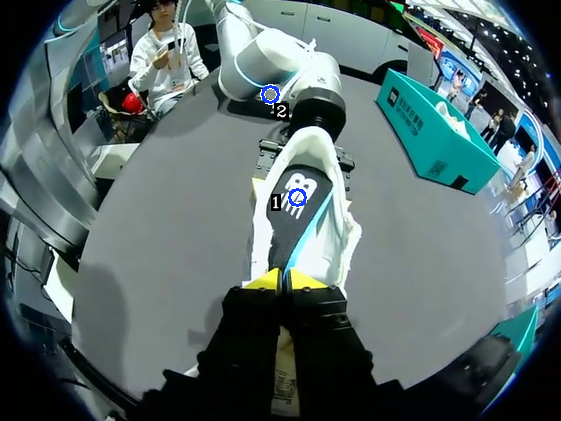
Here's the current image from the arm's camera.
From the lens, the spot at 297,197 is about 162 millimetres away.
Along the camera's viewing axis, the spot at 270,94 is 449 millimetres out.
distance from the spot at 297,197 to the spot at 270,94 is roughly 412 millimetres
